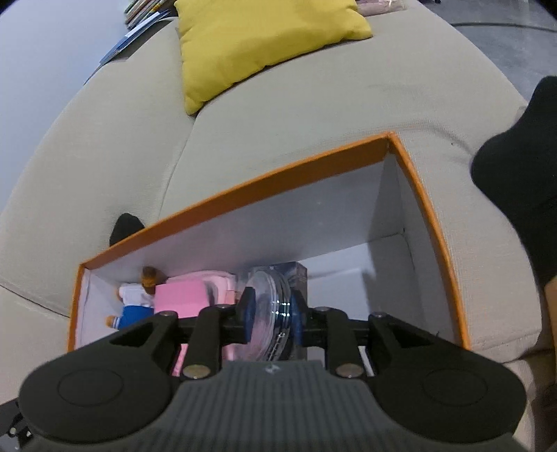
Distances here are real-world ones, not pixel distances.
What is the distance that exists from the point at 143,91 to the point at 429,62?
0.556m

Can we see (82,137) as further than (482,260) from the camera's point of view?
Yes

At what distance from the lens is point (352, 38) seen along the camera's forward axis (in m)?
0.329

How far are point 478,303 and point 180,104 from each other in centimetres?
64.4

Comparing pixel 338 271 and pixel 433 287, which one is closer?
pixel 433 287

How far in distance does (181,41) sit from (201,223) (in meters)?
0.604

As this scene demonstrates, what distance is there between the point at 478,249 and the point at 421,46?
0.326 meters

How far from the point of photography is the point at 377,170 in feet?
0.414

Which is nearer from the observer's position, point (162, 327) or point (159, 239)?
point (162, 327)

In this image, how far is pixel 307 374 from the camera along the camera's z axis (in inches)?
2.17

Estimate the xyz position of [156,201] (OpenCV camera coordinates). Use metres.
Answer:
(-0.224, -0.066, 0.449)

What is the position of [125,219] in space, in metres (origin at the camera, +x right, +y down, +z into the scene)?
(-0.258, -0.031, 0.393)

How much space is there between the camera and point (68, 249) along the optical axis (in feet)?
1.049

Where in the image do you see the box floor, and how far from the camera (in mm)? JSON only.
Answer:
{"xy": [366, 278], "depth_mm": 187}

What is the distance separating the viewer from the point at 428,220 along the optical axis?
3.66 inches

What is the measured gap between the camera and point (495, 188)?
0.523 ft

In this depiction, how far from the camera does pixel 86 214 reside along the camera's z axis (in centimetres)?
35.1

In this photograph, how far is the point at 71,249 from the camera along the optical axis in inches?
12.69
